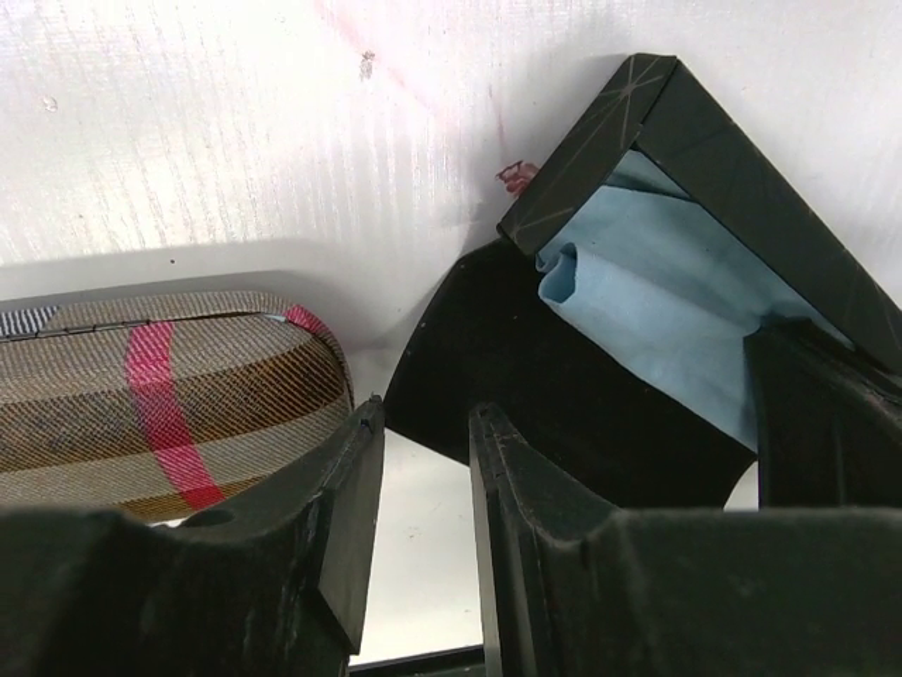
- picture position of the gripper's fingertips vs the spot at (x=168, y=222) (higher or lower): lower
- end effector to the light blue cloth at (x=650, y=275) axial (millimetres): 30
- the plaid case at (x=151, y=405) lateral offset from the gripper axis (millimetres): left: 63
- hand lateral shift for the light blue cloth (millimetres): right: 60
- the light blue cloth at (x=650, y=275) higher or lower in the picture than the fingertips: higher
